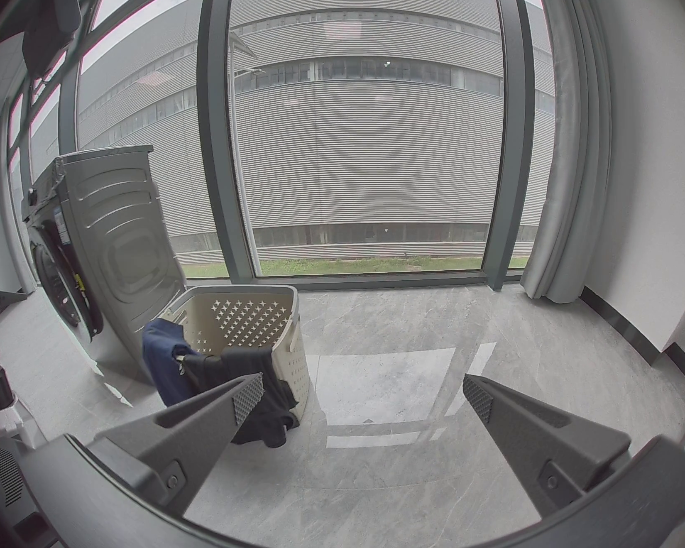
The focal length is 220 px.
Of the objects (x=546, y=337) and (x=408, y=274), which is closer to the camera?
(x=546, y=337)

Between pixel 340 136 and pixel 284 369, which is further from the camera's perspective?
pixel 340 136

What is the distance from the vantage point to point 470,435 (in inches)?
18.49

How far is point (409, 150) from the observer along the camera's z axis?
0.92 meters

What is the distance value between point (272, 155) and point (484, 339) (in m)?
1.29

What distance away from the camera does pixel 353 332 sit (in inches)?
35.71

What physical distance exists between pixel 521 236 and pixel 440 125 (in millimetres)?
793

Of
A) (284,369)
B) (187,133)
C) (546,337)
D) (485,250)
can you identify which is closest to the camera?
(284,369)

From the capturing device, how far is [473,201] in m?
1.02

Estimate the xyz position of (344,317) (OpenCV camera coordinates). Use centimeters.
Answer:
(1.0, 20.2, 99.8)

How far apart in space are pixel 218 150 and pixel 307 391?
1.06 m

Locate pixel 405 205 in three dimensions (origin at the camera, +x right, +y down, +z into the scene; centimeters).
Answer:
(32.3, -35.3, 105.9)

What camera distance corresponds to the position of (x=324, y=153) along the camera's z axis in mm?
949

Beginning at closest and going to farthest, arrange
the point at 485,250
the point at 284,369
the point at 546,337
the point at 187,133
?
the point at 284,369 → the point at 546,337 → the point at 187,133 → the point at 485,250

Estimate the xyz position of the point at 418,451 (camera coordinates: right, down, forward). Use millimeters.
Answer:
(195, 480, 463)

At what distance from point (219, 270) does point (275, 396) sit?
1.11 metres

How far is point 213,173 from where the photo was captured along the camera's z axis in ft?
2.77

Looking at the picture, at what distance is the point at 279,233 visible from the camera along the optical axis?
1.16 meters

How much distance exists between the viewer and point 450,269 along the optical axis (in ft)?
4.04

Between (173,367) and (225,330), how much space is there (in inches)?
11.84

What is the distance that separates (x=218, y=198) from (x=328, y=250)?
619 mm

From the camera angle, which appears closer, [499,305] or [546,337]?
[546,337]

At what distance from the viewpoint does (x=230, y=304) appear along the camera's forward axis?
627mm
